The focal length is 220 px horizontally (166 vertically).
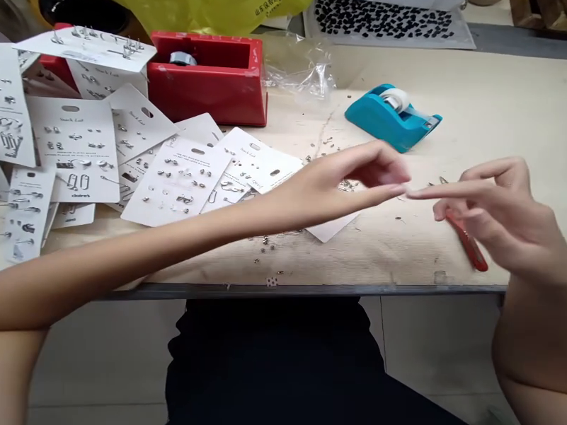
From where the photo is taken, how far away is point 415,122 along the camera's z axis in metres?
0.26

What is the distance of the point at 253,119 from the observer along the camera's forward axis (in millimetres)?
286

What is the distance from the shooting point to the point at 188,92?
0.781 feet

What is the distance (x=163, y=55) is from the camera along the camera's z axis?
8.88 inches

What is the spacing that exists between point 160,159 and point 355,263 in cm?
27.3

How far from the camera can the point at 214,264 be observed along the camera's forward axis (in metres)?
0.27

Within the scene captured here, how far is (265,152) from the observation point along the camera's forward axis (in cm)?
26.4

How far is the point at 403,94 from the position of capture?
250 mm

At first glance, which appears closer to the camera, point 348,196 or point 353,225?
point 348,196

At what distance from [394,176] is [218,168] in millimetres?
183

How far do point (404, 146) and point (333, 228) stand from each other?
0.589ft

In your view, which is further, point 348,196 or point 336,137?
point 336,137

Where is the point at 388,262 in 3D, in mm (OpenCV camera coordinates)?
(129, 80, 277)

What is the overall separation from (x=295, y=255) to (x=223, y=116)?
0.26 metres

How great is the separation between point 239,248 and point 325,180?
168 mm

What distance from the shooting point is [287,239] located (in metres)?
0.28

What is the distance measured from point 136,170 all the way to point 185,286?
0.587 ft

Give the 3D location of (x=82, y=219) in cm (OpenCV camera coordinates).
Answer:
(-20.8, 0.9, 24.4)

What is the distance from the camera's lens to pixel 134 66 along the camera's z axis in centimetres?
17.0

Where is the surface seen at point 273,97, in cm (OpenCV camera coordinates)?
(-1.4, -22.2, 30.5)
